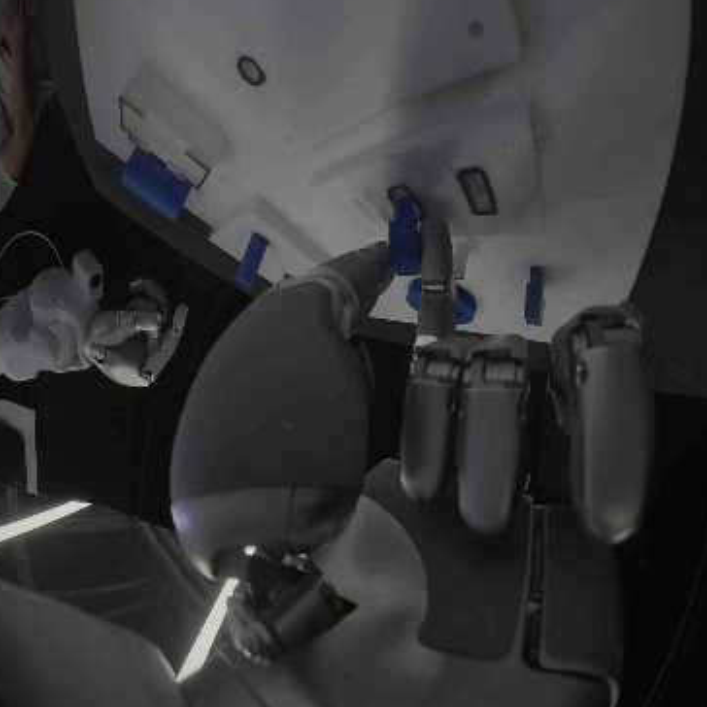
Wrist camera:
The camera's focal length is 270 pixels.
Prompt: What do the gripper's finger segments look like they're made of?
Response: Grey metal or hard plastic

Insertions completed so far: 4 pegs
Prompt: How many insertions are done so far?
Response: 4 pegs have been inserted so far.

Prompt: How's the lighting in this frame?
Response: It's dim overall, with a couple of bright light strips at the lower left.

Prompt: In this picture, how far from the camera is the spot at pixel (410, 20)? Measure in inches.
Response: Approx. 1.8 in.

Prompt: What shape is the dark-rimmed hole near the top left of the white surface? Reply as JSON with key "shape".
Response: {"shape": "oval"}

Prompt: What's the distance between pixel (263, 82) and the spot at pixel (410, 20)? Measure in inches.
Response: Approx. 2.5 in.

